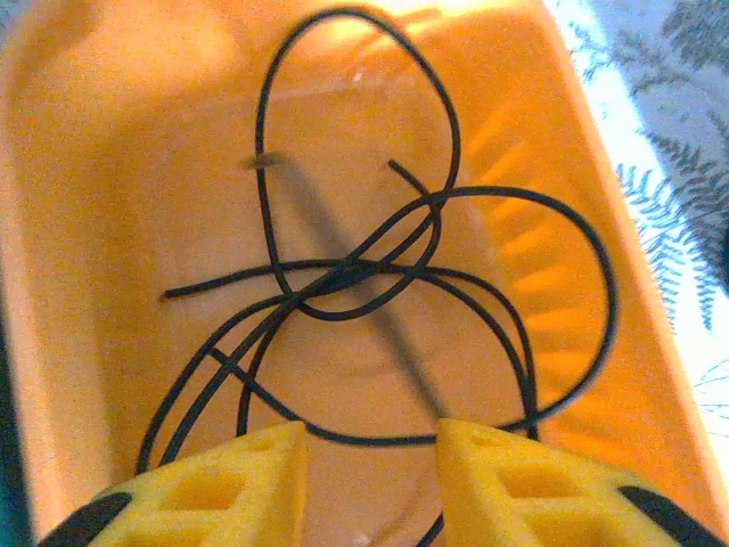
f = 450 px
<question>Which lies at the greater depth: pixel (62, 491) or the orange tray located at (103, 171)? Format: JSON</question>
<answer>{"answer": "orange tray located at (103, 171)"}</answer>
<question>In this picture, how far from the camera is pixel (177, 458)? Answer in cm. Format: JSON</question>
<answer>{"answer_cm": 15.7}</answer>
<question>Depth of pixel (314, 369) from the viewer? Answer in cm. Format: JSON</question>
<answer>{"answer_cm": 16.9}</answer>
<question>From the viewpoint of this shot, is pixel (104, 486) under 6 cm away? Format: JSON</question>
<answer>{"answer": false}</answer>
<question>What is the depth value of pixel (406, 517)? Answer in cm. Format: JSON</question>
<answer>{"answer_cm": 16.3}</answer>
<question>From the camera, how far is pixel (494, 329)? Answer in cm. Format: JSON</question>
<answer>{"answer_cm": 17.5}</answer>
